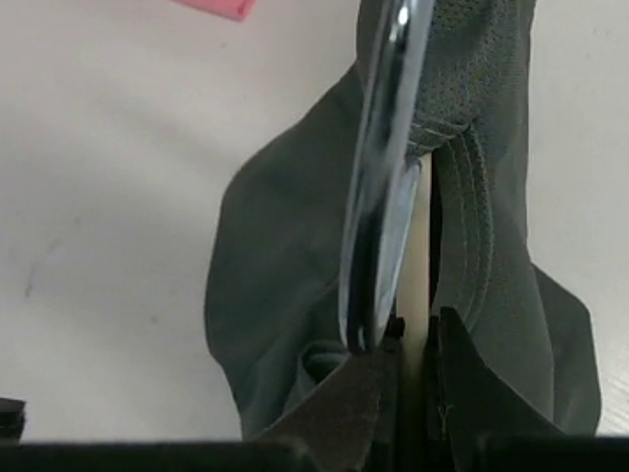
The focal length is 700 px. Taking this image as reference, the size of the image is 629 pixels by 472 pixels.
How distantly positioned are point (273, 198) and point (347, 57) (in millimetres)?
106

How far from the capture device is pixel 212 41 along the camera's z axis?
488 millimetres

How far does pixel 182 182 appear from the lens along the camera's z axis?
468 mm

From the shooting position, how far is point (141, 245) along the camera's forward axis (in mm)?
466

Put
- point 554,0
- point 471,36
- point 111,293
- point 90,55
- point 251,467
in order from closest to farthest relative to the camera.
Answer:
point 251,467 → point 471,36 → point 554,0 → point 111,293 → point 90,55

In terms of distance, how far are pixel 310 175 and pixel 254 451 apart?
0.39 metres

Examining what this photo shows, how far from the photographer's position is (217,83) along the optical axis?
478 mm

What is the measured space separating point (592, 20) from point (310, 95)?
18.4cm

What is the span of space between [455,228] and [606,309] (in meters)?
0.26

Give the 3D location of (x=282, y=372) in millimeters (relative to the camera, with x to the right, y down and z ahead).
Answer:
(-16, 75, 392)

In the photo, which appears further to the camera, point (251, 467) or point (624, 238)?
point (624, 238)

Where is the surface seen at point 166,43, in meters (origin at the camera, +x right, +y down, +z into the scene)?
(-0.102, -0.135, 0.501)

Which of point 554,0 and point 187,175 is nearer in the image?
point 554,0

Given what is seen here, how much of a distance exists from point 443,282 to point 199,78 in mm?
377

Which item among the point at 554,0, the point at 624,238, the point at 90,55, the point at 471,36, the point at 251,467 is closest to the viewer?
the point at 251,467

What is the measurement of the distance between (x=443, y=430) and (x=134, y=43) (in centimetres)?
47.8

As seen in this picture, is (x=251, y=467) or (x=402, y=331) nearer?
(x=251, y=467)

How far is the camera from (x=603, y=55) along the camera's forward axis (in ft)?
1.29

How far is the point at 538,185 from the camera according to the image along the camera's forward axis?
15.33 inches

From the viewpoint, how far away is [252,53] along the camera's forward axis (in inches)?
18.71

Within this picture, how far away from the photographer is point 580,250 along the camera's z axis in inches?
14.67

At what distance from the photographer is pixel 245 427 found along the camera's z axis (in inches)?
16.16

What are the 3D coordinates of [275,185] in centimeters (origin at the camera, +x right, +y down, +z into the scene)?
(-2.3, -3.1, 43.5)
